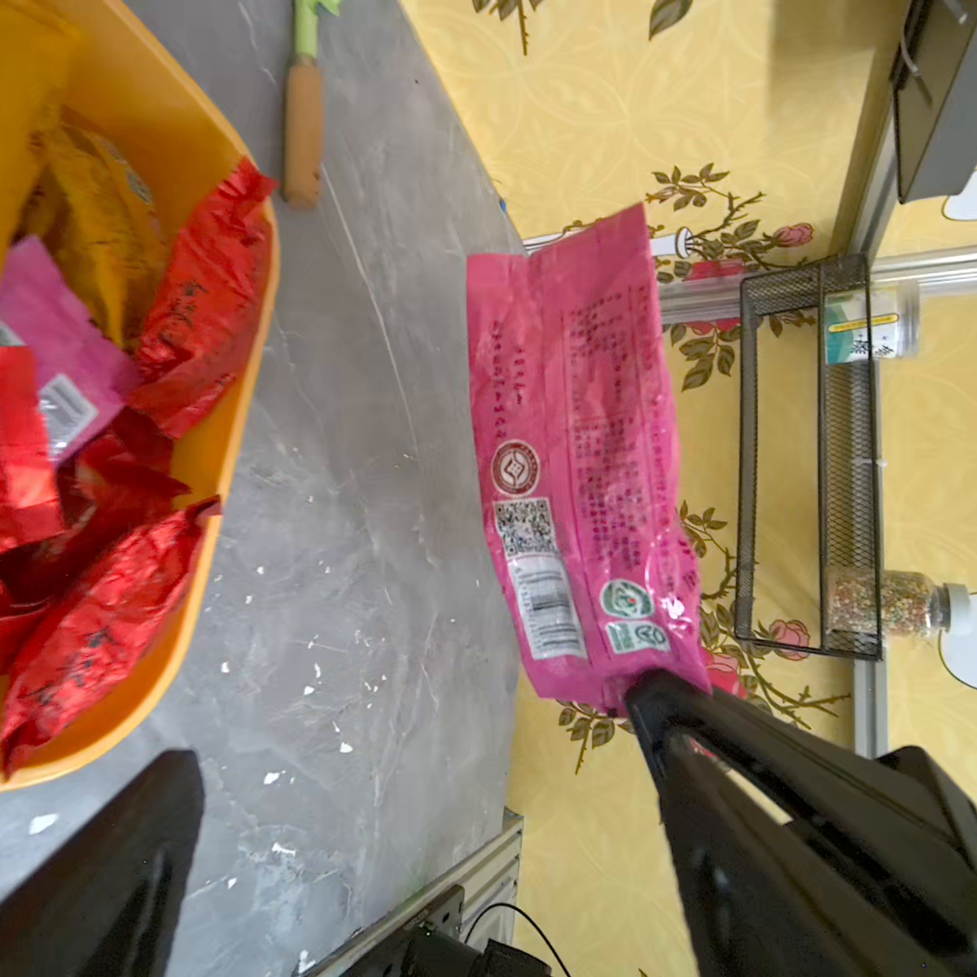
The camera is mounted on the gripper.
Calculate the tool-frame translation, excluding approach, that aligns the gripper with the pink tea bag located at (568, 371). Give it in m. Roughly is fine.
To center the pink tea bag located at (568, 371) on the tool axis, the gripper moves 0.04 m to the right and 0.04 m up.

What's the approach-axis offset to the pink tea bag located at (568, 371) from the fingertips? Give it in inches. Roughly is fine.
Ignoring sideways offset, the pink tea bag located at (568, 371) is ahead of the fingertips along the gripper's axis by 3 in.

